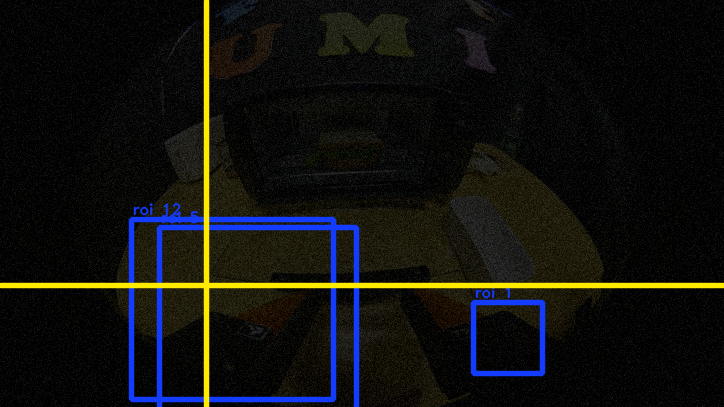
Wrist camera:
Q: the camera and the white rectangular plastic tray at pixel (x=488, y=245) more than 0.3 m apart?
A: no
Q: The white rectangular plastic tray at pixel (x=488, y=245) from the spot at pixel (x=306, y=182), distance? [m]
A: 0.273
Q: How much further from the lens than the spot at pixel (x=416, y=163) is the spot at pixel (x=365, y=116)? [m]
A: 0.102
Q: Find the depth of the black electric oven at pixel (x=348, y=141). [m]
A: 0.252
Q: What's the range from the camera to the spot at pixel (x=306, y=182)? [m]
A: 0.262
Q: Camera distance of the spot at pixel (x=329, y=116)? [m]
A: 0.371
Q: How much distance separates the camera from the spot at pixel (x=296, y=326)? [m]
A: 0.084
